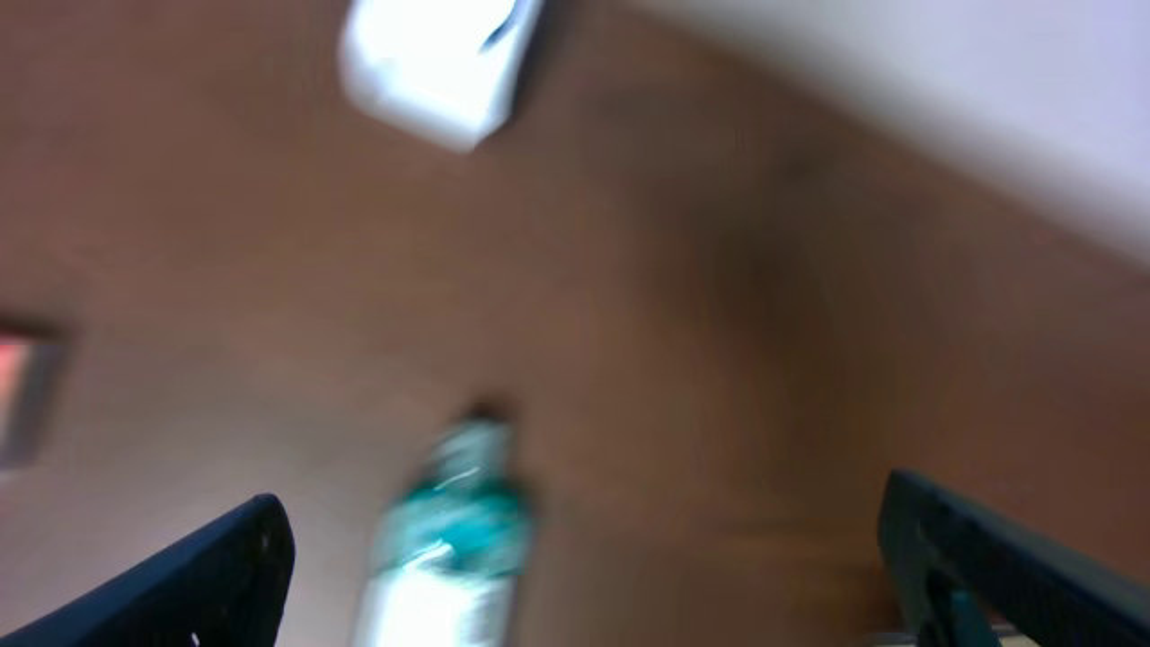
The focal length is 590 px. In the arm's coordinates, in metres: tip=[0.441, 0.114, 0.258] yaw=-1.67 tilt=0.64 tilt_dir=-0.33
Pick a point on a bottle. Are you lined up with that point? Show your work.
Bottle: at (450, 538)
Where the gripper would land if it went straight down: (497, 462)
Gap right in the picture ≈ -0.025 m
Gap up in the picture ≈ -0.038 m
Picture right, in the arm's axes = (cos(yaw), sin(yaw)) = (cos(-1.67), sin(-1.67)) = (-0.099, -0.995)
Picture up, in the arm's axes = (-sin(yaw), cos(yaw)) = (0.995, -0.099)
Move = gap right * picture right + gap up * picture up = -0.025 * (-0.099, -0.995) + (-0.038) * (0.995, -0.099) = (-0.035, 0.029) m
Goal = tip + move = (0.441, 0.114) + (-0.035, 0.029) = (0.406, 0.143) m
Distance to move = sqrt((-0.035)^2 + 0.029^2) = 0.045 m
Lined up (within 0.02 m)? 0.045 >= 0.02, so no
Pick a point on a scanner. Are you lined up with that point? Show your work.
Scanner: at (441, 65)
Where the gripper would land if it went straight down: (497, 462)
Gap right in the picture ≈ -0.041 m
Gap up in the picture ≈ 0.211 m
Picture right, in the arm's axes = (cos(yaw), sin(yaw)) = (cos(-1.67), sin(-1.67)) = (-0.099, -0.995)
Picture up, in the arm's axes = (-sin(yaw), cos(yaw)) = (0.995, -0.099)
Move = gap right * picture right + gap up * picture up = -0.041 * (-0.099, -0.995) + 0.211 * (0.995, -0.099) = (0.214, 0.020) m
Goal = tip + move = (0.441, 0.114) + (0.214, 0.020) = (0.655, 0.134) m
Distance to move = sqrt(0.214^2 + 0.020^2) = 0.215 m
Lined up (within 0.02 m)? 0.215 >= 0.02, so no
